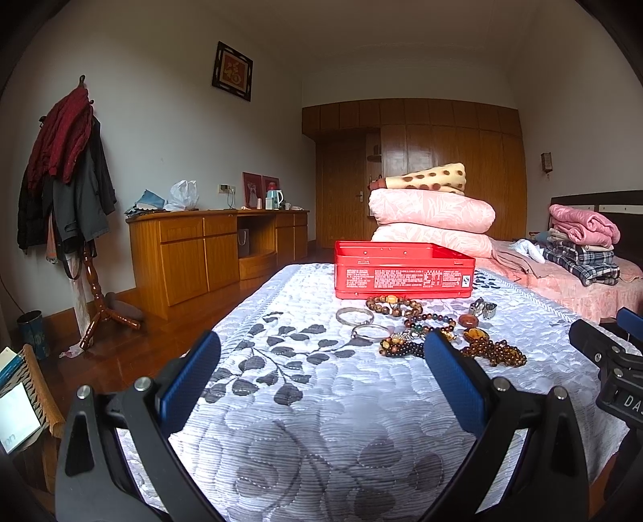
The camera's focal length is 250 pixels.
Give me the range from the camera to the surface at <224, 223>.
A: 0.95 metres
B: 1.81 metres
B
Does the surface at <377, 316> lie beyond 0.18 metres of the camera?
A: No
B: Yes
B
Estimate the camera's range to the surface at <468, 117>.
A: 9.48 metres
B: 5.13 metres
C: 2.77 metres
C
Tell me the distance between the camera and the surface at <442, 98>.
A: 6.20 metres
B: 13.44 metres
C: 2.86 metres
C
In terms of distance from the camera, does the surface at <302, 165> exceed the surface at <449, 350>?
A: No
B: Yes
B
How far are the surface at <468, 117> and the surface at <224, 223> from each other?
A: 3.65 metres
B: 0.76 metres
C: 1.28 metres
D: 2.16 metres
A
